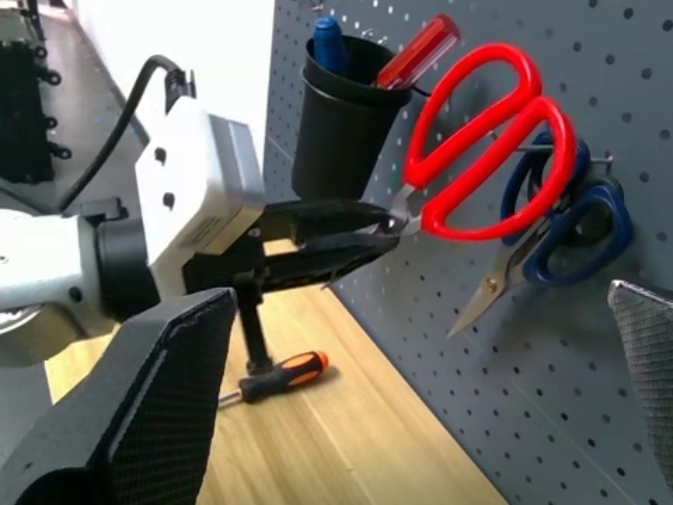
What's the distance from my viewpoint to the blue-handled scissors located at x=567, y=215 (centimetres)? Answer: 31.2cm
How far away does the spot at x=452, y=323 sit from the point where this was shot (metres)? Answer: 0.488m
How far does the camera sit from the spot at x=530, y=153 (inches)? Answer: 12.5in
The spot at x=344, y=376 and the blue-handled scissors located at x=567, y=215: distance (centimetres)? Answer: 28.9cm
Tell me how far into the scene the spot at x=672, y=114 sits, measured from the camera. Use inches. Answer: 10.9in
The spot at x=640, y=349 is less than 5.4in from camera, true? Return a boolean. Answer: true
